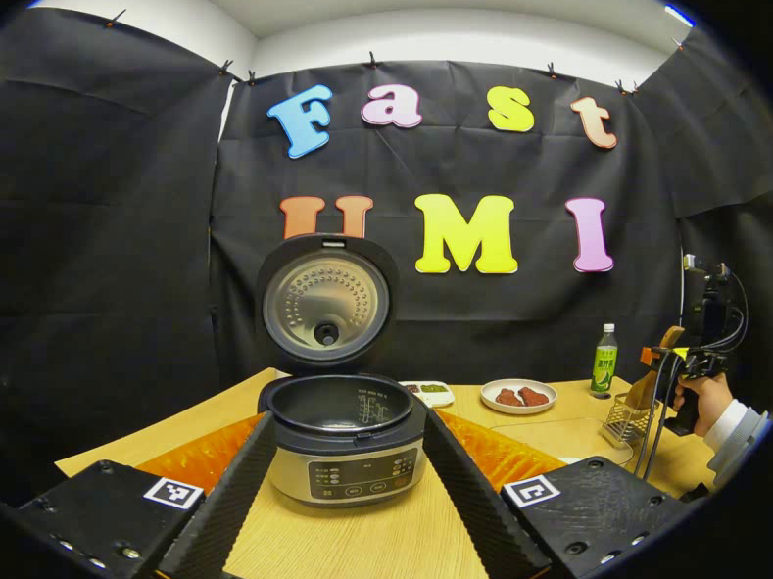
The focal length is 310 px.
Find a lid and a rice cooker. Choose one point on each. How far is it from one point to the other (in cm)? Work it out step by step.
Lid: pixel (327, 271), depth ≈ 45.3 cm
Rice cooker: pixel (318, 472), depth ≈ 26.6 cm
Gap in the image plane ≈ 24.1 cm
Depth gap = 45.3 − 26.6 = 18.7 cm
Straight-line distance = √(gap in the image plane² + depth gap²) = √(24.1² + 18.7²) = 30.5 cm
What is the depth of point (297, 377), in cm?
44.6
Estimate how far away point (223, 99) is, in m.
0.947
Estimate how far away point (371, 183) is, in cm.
94.0
